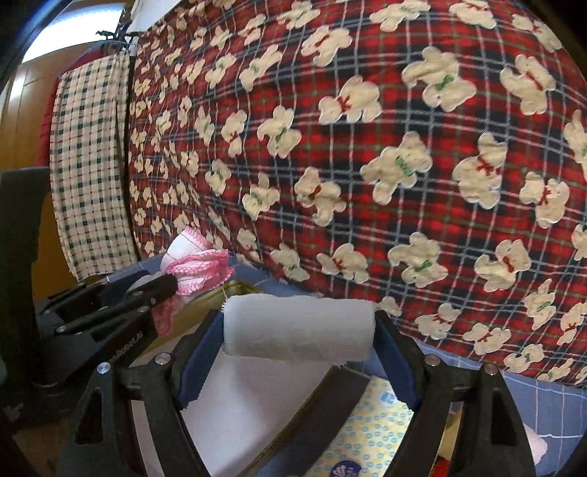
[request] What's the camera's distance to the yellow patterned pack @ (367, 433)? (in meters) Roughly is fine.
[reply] about 0.13 meters
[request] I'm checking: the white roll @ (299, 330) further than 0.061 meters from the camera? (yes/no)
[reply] yes
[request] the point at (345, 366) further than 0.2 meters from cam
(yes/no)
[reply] yes
